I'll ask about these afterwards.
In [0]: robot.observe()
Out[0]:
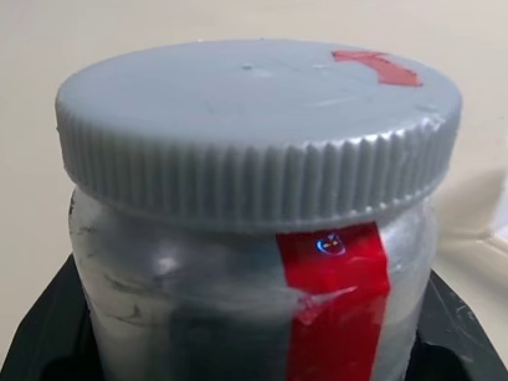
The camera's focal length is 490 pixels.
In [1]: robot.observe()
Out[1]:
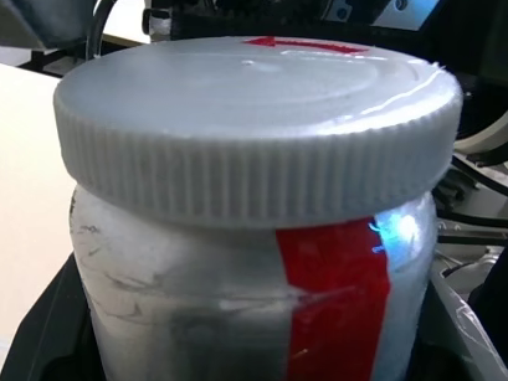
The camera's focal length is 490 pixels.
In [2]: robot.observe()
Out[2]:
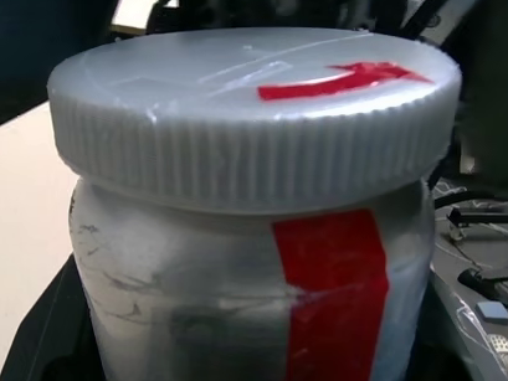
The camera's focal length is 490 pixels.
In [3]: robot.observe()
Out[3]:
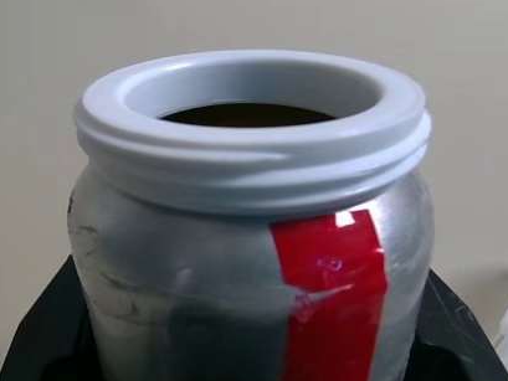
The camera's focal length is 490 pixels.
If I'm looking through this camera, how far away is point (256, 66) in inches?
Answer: 3.8 inches.
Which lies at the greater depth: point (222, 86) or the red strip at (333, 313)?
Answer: Point (222, 86).
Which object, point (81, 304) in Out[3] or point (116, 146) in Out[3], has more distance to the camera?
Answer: Point (81, 304) in Out[3].
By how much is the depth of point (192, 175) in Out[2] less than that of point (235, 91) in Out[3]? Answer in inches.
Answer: 1.4 inches.
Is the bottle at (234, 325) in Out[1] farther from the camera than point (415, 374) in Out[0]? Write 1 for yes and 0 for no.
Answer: 0
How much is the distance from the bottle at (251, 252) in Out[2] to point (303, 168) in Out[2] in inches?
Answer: 0.5 inches.
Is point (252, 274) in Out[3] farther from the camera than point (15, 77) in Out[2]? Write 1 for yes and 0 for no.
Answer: 0
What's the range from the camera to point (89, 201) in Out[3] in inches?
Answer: 2.8 inches.
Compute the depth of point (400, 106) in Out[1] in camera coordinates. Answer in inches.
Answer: 2.6 inches.
